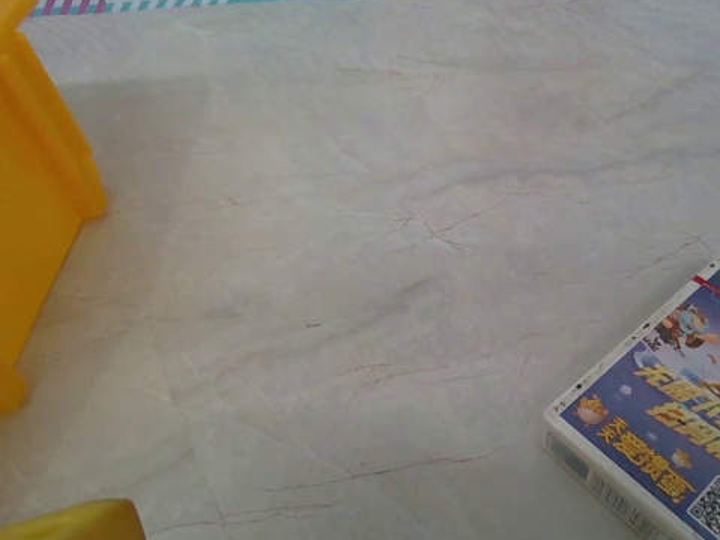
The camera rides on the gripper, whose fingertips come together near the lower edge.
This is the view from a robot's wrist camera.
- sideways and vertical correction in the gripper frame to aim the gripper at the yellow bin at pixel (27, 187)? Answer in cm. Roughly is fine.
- Move 14 centimetres left and 2 centimetres up.
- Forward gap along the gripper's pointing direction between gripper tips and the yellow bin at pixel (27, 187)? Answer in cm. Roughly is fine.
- Roughly 13 centimetres ahead of the tips.
